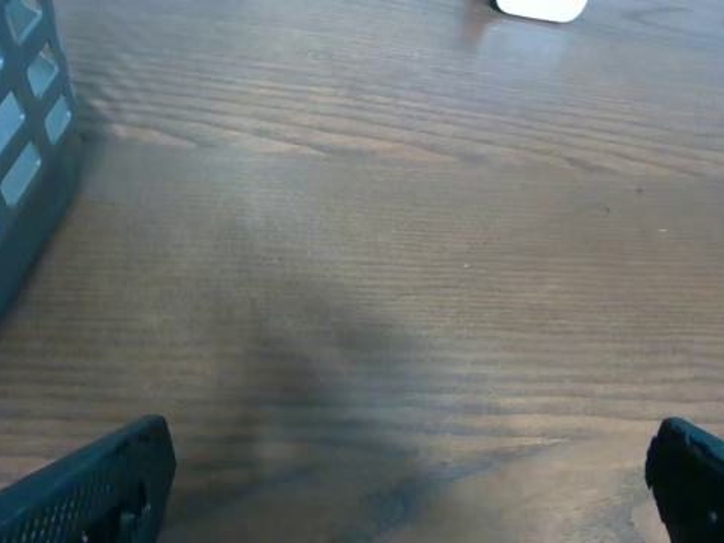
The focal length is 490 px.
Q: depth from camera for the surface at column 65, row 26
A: Roughly 13.4 in
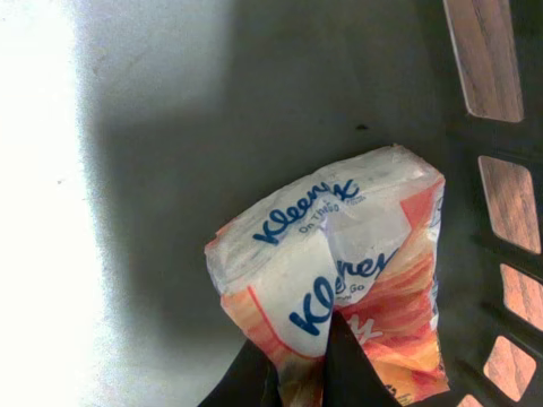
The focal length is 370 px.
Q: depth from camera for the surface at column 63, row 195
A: Roughly 3.2 in
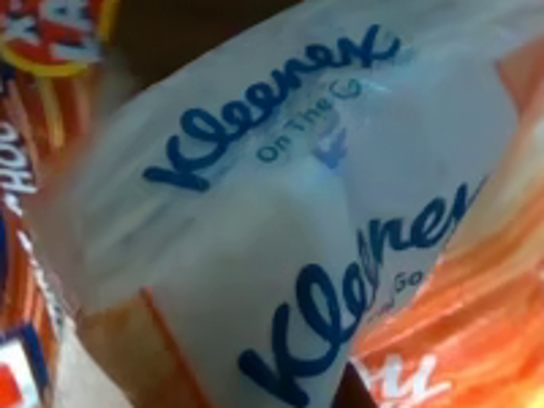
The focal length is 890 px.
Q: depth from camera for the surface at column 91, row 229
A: Roughly 2.9 in
